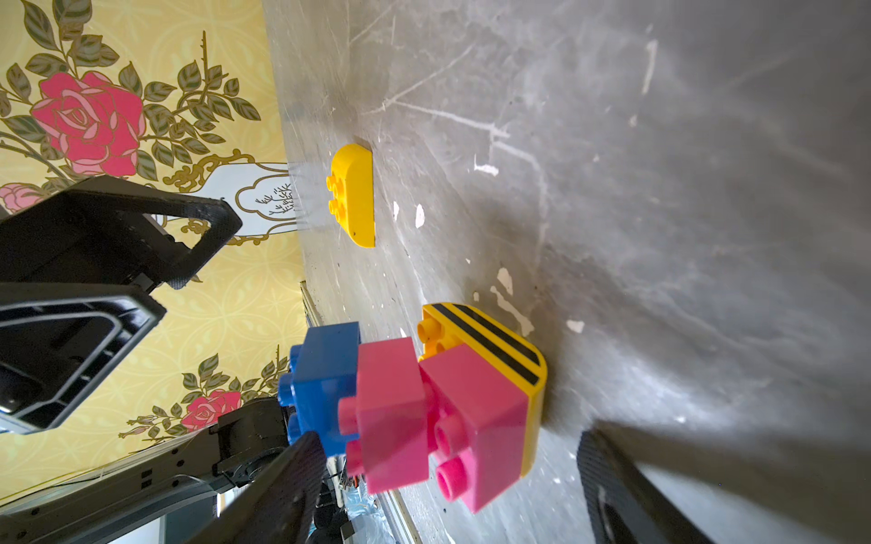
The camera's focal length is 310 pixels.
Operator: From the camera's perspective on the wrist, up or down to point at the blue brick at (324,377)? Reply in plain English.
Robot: It has to go up to point at the blue brick at (324,377).
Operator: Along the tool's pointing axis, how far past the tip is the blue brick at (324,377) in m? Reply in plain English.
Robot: Something like 0.010 m.
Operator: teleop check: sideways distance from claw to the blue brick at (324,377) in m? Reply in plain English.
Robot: About 0.039 m to the left, I think.
